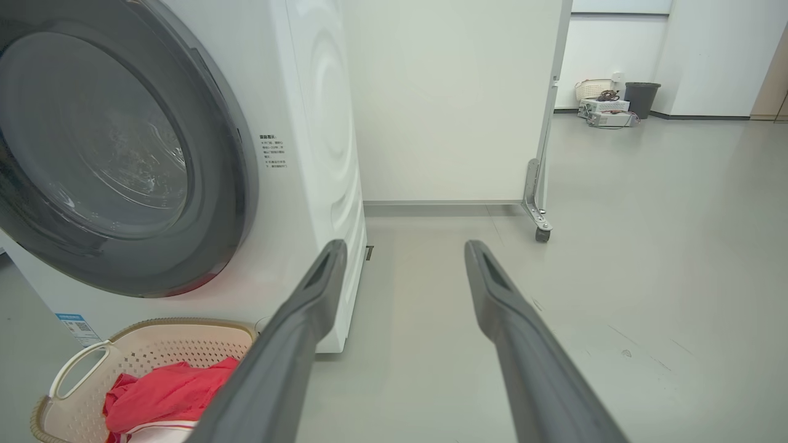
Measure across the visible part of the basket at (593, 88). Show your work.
Actual size ≈ 35.5 cm
Edge pixels: (575, 91), (612, 85)
Size in pixels = √((612 − 575)² + (91 − 85)²) = 37 px
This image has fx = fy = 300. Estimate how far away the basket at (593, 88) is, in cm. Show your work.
Depth = focal length × actual size ÷ size in pixels = 300 × 35.5 ÷ 37 = 287.8 cm
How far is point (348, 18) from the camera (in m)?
0.841
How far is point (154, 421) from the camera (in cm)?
46.8
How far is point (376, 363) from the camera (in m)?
0.641
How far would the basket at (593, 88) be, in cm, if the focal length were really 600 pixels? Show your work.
Depth = focal length × actual size ÷ size in pixels = 600 × 35.5 ÷ 37 = 575.7 cm
